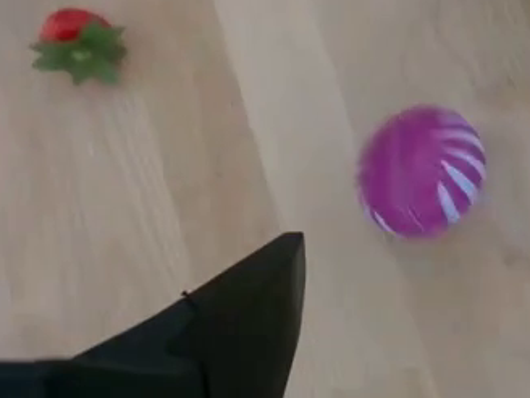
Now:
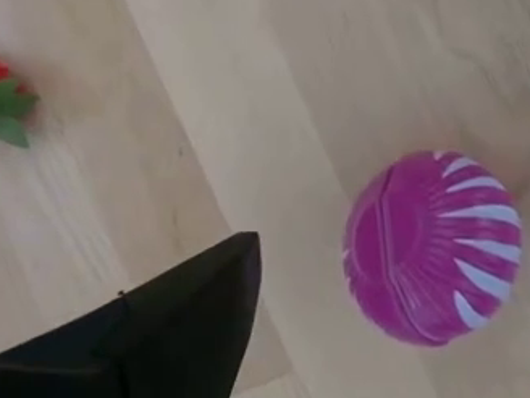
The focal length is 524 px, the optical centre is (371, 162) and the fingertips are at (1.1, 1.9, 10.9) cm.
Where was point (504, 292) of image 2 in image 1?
[474, 197]
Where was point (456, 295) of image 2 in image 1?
[442, 189]
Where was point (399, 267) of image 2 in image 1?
[403, 171]
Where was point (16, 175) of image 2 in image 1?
[94, 111]
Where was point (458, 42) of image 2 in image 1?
[449, 48]
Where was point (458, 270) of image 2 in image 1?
[445, 173]
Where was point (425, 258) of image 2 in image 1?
[423, 164]
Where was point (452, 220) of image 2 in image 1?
[444, 142]
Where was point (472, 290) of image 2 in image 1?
[454, 188]
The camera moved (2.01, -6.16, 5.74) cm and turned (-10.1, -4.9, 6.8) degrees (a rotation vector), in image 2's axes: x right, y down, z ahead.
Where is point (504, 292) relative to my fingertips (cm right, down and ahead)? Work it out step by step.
Same point in image 1: (474, 197)
Lens distortion: small
With the camera's turn undone = (474, 197) rotated by (10.1, 4.9, -6.8) degrees = (520, 89)
Parallax in y = 89 - 292 = -203 px
Pixels from centre = 89 - 162 = -73 px
Depth = (focal length * move down - pixels from centre * move ahead) / parallax = (524 * (-6.16) - (-73) * 5.74) / (-203) = (-3227.84 - (-419.02)) / (-203) = -2808.82 / (-203) = 13.8 cm
Right of the camera = (x - centre x) * depth / focal length = (504 - 371) * 13.8 / 524 = 3.5 cm
Down from the camera = (y - centre y) * depth / focal length = (292 - 162) * 13.8 / 524 = 3.4 cm
Offset = (right, down, depth) - fingertips = (3.5, 3.4, 13.8) - (1.1, 1.9, 10.9) = (2.4, 1.5, 2.9) cm
Between the fingers? no
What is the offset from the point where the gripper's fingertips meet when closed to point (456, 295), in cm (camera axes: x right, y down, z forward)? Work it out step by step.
Same point in image 1: (442, 189)
Lens distortion: small
With the camera's turn undone = (442, 189) rotated by (10.1, 4.9, -6.8) degrees = (486, 85)
Parallax in y = 85 - 295 = -210 px
Pixels from centre = 85 - 162 = -77 px
Depth = (focal length * move down - pixels from centre * move ahead) / parallax = (524 * (-6.16) - (-77) * 5.74) / (-210) = (-3227.84 - (-441.98)) / (-210) = -2785.86 / (-210) = 13.3 cm
Right of the camera = (x - centre x) * depth / focal length = (456 - 371) * 13.3 / 524 = 2.2 cm
Down from the camera = (y - centre y) * depth / focal length = (295 - 162) * 13.3 / 524 = 3.4 cm
Offset = (right, down, depth) - fingertips = (2.2, 3.4, 13.3) - (1.1, 1.9, 10.9) = (1.1, 1.5, 2.4) cm
Between the fingers? no
